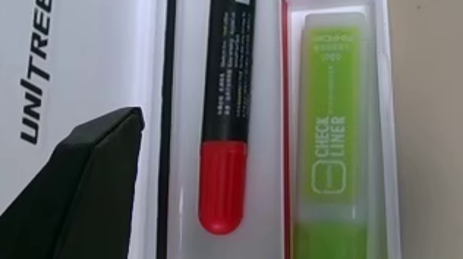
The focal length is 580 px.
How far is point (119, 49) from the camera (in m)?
0.22
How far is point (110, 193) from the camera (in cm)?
10.3
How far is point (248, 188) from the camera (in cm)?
21.3
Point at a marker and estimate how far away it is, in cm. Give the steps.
Location: (227, 72)
Edge pixels: (205, 75), (250, 78)
Size in the image = √((250 − 205)² + (78 − 75)²) = 45 px
Real size ≈ 1.7 cm
Depth = focal length × real size ÷ size in the image = 580 × 1.7 ÷ 45 = 21.9 cm
